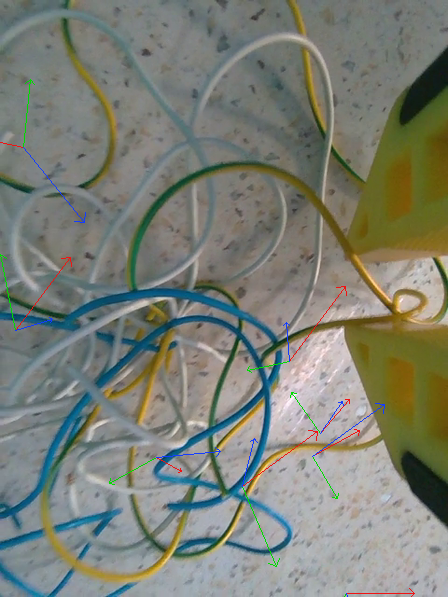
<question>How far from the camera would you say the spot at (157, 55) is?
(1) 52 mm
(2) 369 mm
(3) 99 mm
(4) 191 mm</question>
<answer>3</answer>
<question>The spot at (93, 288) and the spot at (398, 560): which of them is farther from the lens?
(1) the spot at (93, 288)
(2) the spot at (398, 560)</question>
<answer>2</answer>
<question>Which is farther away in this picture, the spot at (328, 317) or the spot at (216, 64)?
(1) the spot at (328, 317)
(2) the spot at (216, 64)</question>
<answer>1</answer>
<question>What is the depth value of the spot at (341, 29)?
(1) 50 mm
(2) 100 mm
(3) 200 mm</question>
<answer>2</answer>
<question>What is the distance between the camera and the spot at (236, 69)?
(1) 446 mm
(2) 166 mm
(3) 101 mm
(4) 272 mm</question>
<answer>3</answer>
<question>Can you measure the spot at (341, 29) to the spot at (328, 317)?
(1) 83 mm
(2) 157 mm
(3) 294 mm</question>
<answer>1</answer>
